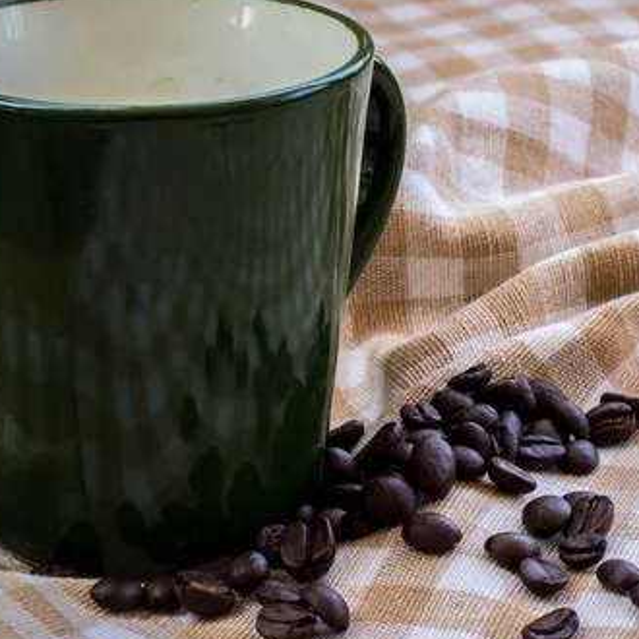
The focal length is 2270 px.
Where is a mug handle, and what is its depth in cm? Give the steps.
Pixel: (378, 167)
Edge pixels: (349, 291), (386, 64)
Size in pixels = √((386 - 349)² + (291 - 64)²) = 230 px
Real size ≈ 4.5 cm
Distance = focal length · real size / size in pixels = 2270 · 4.5 / 230 = 44.4 cm
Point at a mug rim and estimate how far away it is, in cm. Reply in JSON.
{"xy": [132, 109], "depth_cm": 37.0}
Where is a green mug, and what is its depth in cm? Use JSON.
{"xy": [152, 254], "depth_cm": 38.7}
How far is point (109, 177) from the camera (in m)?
0.38
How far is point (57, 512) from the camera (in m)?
0.42
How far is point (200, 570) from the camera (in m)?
0.42
